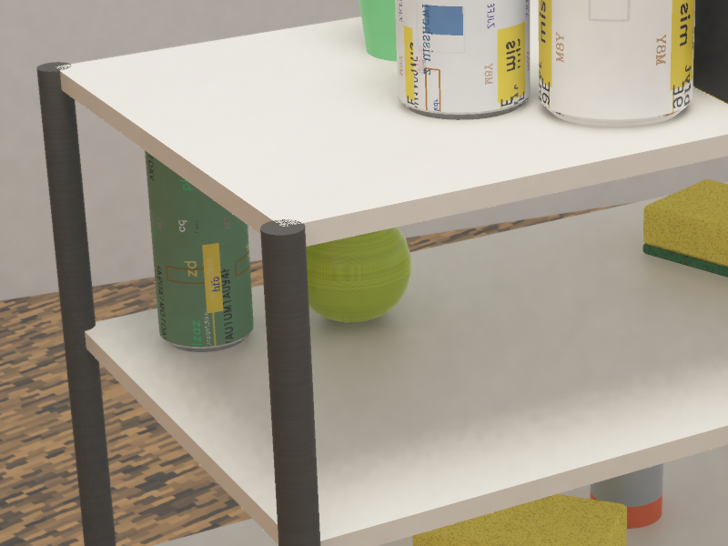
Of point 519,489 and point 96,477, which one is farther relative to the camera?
point 96,477

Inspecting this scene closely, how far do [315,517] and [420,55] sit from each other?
0.761 ft

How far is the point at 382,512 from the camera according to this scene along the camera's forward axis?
917 millimetres

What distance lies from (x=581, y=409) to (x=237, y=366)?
7.55 inches

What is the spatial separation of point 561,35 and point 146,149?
0.686 feet

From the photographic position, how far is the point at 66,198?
3.598 ft

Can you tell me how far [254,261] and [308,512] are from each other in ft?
13.403

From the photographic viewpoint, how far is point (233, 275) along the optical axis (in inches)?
42.57

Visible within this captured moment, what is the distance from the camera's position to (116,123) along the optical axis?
3.286 feet

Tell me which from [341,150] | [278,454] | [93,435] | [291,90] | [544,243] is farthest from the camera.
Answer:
[544,243]

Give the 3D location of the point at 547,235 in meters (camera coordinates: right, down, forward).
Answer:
(0.115, -0.024, 1.244)

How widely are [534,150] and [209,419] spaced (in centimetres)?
22.8

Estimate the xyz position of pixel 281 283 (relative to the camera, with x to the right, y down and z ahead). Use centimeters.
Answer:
(-3.5, 0.4, 83.3)

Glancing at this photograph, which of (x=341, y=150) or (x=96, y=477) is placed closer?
(x=341, y=150)

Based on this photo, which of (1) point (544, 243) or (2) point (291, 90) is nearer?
(2) point (291, 90)

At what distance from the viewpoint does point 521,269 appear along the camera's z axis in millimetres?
1191

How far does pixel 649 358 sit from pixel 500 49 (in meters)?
0.211

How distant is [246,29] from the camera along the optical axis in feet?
15.535

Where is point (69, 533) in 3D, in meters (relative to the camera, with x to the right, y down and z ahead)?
(-0.550, 0.487, 3.692)

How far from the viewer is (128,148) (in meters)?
4.742

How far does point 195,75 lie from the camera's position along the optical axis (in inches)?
41.41

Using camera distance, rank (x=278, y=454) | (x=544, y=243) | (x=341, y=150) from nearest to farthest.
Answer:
(x=278, y=454), (x=341, y=150), (x=544, y=243)

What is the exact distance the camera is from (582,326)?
1.110m
